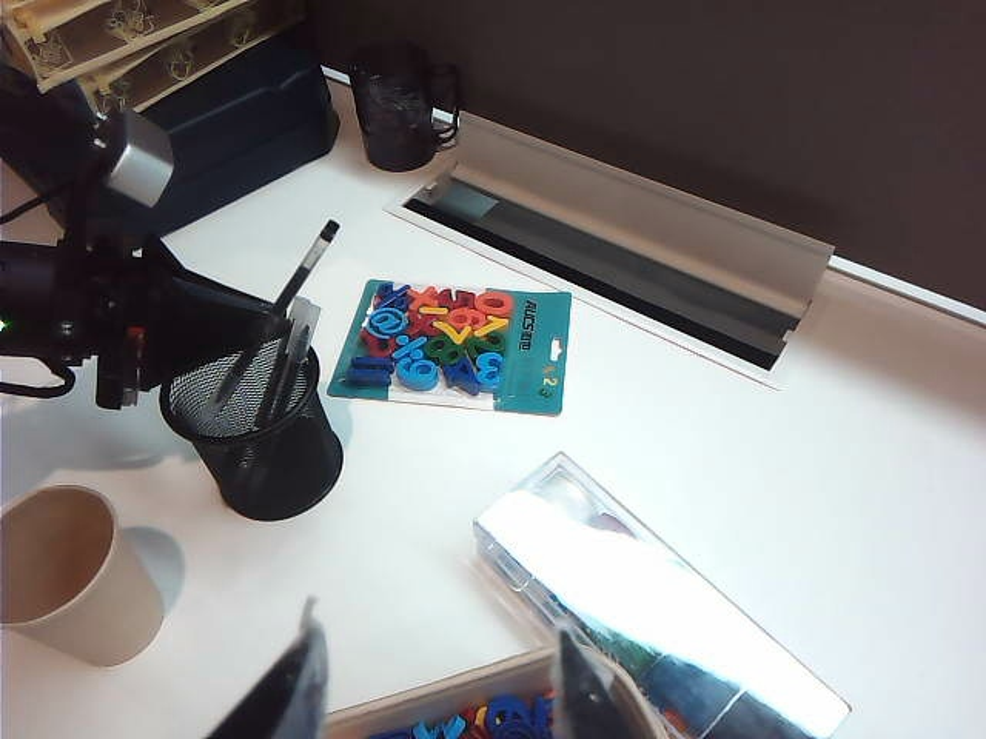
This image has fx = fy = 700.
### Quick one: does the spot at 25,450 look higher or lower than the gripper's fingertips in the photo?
The spot at 25,450 is higher in the photo.

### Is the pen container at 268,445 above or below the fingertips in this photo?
The pen container at 268,445 appears above the fingertips in the photo.

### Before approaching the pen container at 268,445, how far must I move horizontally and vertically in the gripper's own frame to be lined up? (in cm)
Go 13.1 centimeters to the left and 16.8 centimeters down.

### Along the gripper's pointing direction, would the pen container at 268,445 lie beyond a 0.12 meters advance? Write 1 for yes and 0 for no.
1

